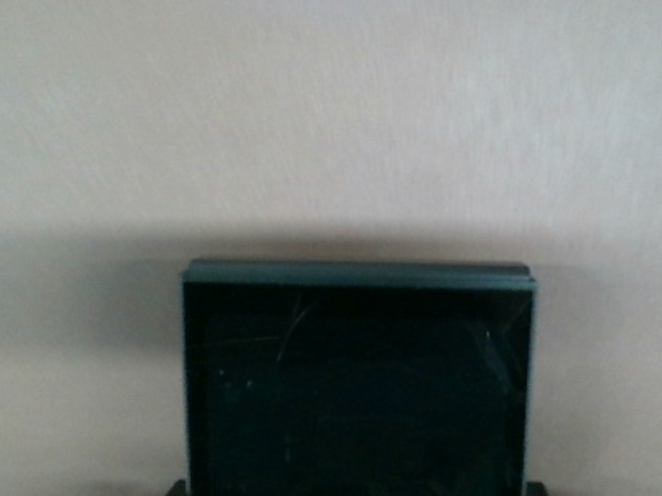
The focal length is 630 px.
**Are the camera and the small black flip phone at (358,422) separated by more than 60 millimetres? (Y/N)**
Y

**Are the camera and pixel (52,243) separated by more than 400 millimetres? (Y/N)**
N

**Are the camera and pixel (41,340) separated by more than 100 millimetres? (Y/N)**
Y

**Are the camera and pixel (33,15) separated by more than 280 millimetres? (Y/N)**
N

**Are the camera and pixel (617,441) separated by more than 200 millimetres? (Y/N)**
N

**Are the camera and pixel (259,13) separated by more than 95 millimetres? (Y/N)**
Y

